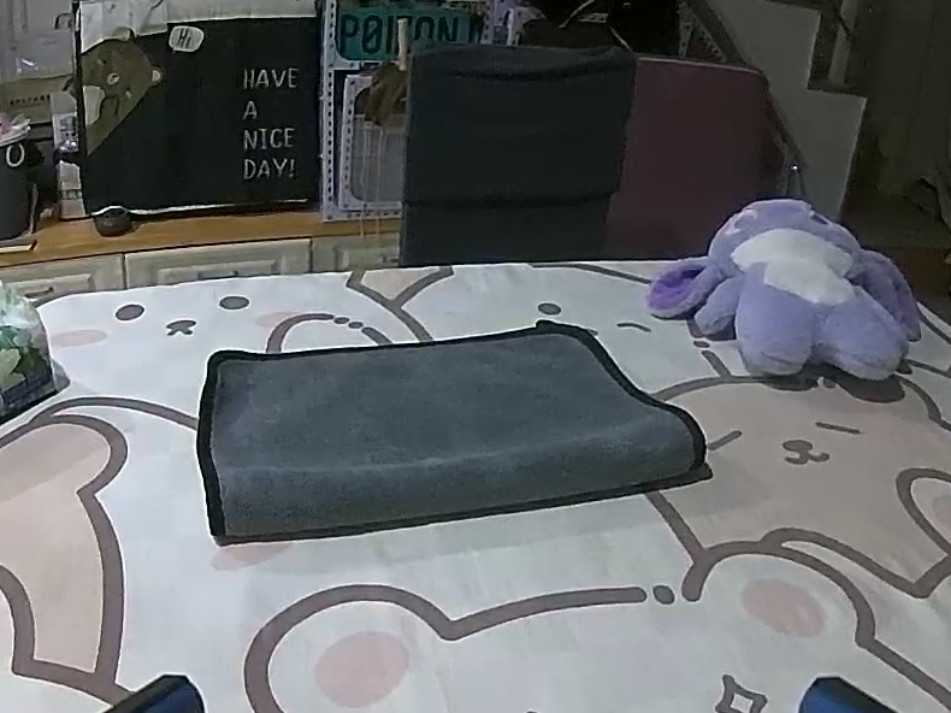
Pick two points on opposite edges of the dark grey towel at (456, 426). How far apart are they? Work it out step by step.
True span ≈ 30.4 cm
Endpoints: (199, 449), (674, 407)
Span in the image = √((674 - 199)² + (449 - 407)²) = 477 px
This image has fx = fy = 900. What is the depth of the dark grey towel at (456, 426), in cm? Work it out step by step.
Distance from the camera = focal length × true span / span in the image = 900 × 30.4 / 477 = 57.4 cm
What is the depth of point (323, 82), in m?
2.02
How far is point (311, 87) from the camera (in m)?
2.06
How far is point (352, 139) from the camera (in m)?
2.11
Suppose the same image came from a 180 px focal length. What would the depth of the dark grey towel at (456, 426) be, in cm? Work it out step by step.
Distance from the camera = focal length × true span / span in the image = 180 × 30.4 / 477 = 11.5 cm
